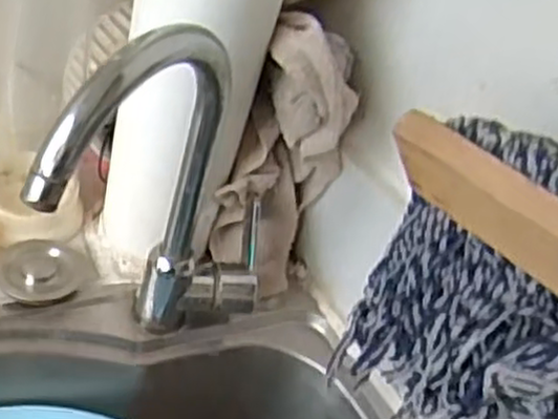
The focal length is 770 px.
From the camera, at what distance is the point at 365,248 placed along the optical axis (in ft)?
2.324

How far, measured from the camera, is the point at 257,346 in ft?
2.345

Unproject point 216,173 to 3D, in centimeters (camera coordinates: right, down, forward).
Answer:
(-5.7, -3.1, 69.4)

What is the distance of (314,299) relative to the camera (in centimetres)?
75.9

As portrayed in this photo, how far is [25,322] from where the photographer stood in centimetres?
65.1

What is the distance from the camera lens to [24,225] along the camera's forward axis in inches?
27.75

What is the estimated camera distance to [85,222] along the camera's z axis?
0.762m

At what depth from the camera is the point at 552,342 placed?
469 millimetres

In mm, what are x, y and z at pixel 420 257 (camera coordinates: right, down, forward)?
(83, 33, 543)

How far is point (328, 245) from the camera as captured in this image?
0.747m

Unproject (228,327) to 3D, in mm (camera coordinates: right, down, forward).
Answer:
(-49, 111, 739)

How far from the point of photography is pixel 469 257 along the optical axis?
51.8cm
